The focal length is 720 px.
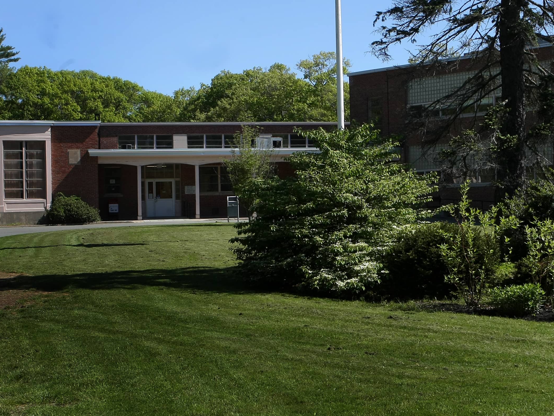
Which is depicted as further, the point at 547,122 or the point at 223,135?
the point at 223,135

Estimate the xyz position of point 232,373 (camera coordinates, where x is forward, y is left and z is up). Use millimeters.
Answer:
(6308, 385, -1434)

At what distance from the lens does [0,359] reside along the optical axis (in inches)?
290

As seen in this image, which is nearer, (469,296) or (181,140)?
(469,296)

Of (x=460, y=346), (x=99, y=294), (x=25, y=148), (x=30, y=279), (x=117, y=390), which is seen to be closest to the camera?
(x=117, y=390)

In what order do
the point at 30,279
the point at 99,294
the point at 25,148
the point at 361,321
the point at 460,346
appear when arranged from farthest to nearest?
the point at 25,148
the point at 30,279
the point at 99,294
the point at 361,321
the point at 460,346

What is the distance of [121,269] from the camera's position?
15.1 m

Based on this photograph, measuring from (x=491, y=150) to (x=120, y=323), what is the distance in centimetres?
825

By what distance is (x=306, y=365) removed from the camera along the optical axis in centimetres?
653

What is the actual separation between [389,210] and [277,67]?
63.7m

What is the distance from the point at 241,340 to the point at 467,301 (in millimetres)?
3653

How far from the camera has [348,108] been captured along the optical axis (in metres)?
48.6

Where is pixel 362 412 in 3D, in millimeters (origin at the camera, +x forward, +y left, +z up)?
(5217, -624, -1483)

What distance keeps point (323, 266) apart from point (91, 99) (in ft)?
202

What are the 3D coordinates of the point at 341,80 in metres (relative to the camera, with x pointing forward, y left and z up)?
(15.24, -1.36, 2.69)

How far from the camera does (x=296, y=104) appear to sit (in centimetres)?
6271

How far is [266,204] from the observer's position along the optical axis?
40.3 ft

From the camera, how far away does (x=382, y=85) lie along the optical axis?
3797 cm

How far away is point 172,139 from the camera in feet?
141

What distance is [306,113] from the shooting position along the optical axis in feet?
206

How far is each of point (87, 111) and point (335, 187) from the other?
202ft

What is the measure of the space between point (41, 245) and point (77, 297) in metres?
11.3

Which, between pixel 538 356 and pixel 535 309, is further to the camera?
pixel 535 309
